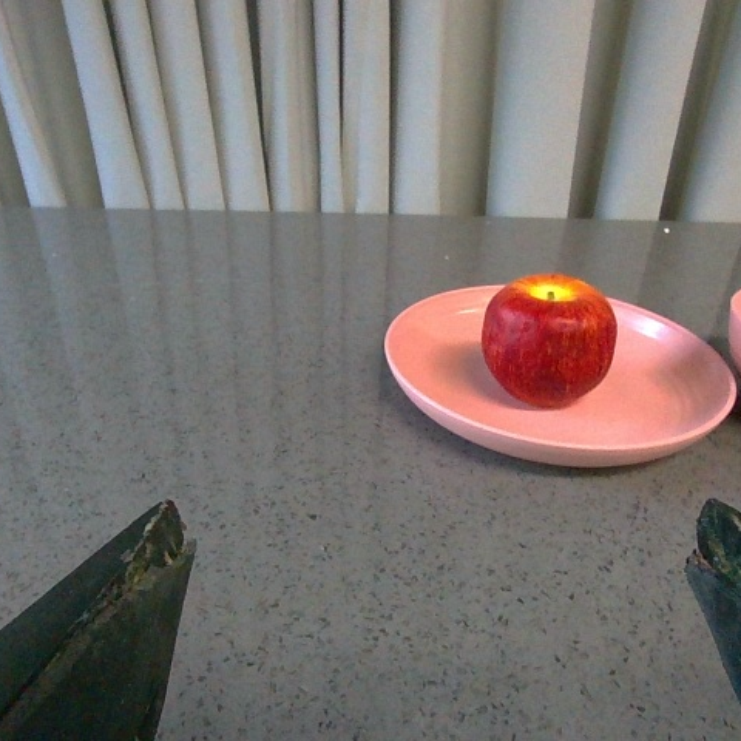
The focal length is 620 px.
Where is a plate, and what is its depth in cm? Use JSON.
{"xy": [667, 389], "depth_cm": 36.0}
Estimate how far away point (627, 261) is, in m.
0.60
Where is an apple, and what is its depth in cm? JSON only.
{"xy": [550, 324], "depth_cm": 30.8}
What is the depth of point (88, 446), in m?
0.31
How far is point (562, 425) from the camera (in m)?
0.33
